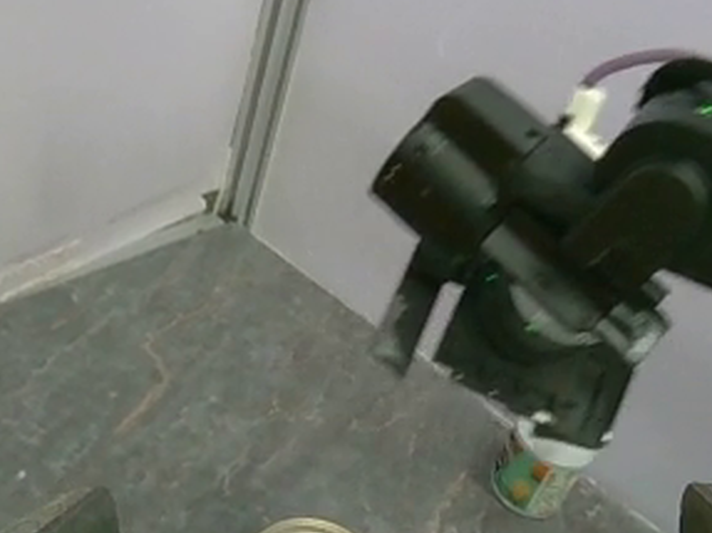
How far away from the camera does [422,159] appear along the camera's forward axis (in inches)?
16.17

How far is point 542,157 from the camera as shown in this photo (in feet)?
1.290

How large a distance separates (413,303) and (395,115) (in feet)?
1.398

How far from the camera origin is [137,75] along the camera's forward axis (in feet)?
2.772

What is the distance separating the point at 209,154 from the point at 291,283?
15.5 centimetres

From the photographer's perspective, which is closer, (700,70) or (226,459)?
(700,70)

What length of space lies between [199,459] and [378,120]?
0.368 metres

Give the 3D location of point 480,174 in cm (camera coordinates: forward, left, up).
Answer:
(40.6, -5.2, 3.7)

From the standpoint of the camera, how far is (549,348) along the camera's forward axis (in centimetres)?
44.2

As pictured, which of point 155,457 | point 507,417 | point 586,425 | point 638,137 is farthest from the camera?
point 507,417

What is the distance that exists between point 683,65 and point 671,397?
1.635 ft

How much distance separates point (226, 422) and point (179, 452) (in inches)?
2.08

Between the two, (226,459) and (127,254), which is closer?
(226,459)

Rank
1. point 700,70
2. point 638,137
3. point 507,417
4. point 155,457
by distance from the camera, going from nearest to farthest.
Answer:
point 638,137 → point 700,70 → point 155,457 → point 507,417

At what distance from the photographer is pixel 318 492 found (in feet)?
2.440

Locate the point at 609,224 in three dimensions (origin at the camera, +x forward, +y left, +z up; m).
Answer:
(0.364, -0.095, 0.016)

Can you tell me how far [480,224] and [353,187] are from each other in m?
0.569

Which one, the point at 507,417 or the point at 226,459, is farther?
the point at 507,417

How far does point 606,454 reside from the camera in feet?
2.892

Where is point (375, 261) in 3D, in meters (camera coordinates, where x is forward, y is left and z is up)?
(0.982, -0.021, 0.003)

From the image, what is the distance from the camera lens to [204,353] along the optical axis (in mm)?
842

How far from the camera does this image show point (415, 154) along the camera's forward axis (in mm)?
411

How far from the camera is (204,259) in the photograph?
953 mm
